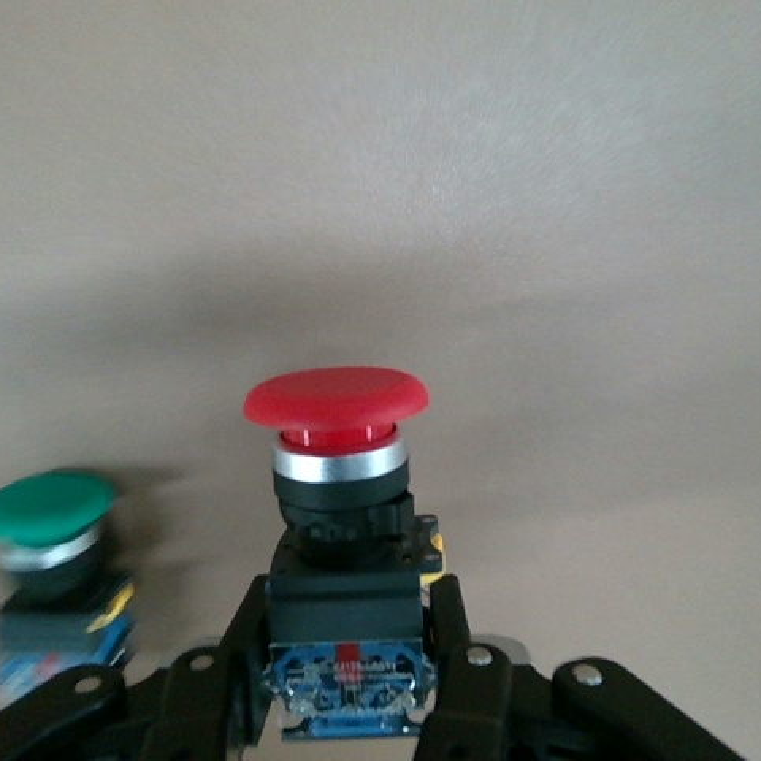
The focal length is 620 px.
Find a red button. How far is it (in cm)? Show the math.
Position in the image: (333, 411)
Endpoints: (244, 410), (422, 410)
Size in the image = 422 - 244 = 178 px
Actual size ~ 4.0 cm
Distance from the camera = focal length * actual size / size in the image = 620 * 4.0 / 178 = 13.9 cm
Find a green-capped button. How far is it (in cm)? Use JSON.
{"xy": [48, 508], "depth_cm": 20.1}
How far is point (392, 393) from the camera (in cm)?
13.7
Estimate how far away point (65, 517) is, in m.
0.20
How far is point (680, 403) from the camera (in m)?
0.21
